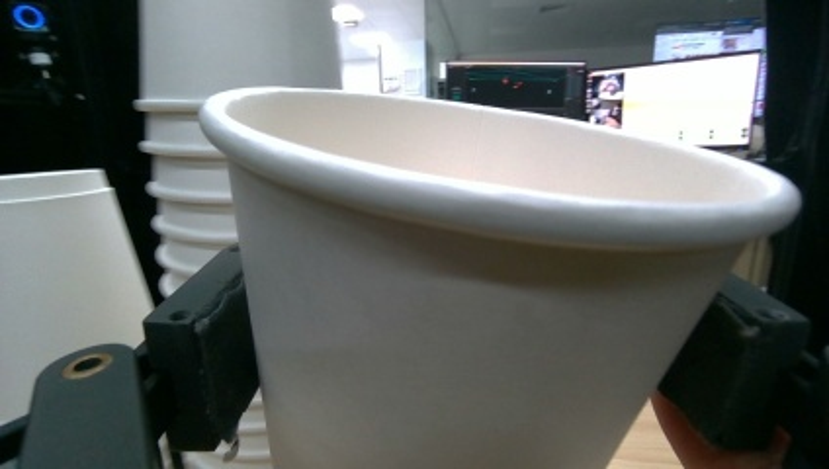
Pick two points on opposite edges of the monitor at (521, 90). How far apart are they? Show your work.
Actual size ≈ 59.4 cm
Opposite edges: (446, 90), (583, 90)
Apparent size = 583 - 446 = 137 px
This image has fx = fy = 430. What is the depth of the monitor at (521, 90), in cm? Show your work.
Depth = focal length · actual size / apparent size = 430 · 59.4 / 137 = 186.4 cm
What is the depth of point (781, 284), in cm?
116.9
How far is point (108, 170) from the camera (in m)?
1.291
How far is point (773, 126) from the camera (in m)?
1.141
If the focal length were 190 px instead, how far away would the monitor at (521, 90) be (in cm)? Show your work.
Depth = focal length · actual size / apparent size = 190 · 59.4 / 137 = 82.4 cm
